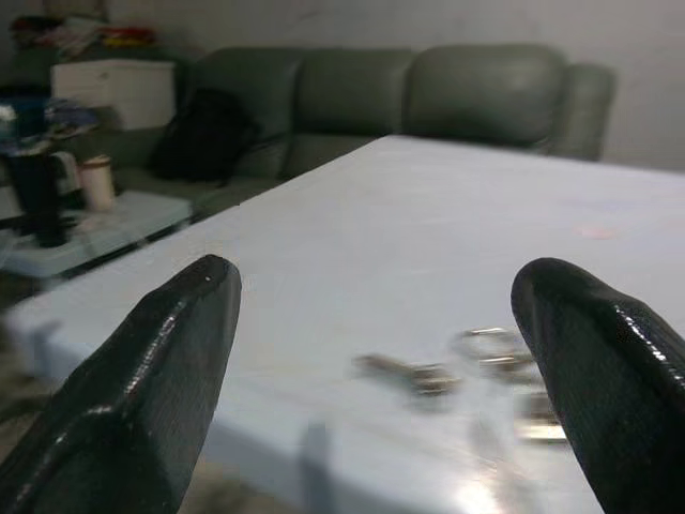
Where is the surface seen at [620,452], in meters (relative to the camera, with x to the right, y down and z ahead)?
(0.043, 0.031, 0.067)

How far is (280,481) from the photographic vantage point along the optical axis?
214 millimetres

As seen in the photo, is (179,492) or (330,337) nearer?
(179,492)

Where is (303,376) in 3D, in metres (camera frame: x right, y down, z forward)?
(-0.022, 0.072, 0.252)

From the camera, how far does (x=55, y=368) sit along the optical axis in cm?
28.1

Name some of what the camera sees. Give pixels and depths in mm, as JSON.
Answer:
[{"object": "keys", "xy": [432, 379], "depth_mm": 250}]

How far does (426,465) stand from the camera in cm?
19.9

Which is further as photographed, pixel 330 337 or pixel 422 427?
pixel 330 337

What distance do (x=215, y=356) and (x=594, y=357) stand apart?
0.223 feet

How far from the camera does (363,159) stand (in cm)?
82.9

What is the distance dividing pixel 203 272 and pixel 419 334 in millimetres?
225

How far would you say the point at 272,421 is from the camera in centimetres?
22.0

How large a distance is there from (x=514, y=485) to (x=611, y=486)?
14.1 cm

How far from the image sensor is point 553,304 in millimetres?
83

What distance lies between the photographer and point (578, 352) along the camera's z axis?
3.00 inches

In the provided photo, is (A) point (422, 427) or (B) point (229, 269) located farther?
(A) point (422, 427)

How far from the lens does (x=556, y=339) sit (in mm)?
84

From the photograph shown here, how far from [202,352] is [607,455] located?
0.070 meters
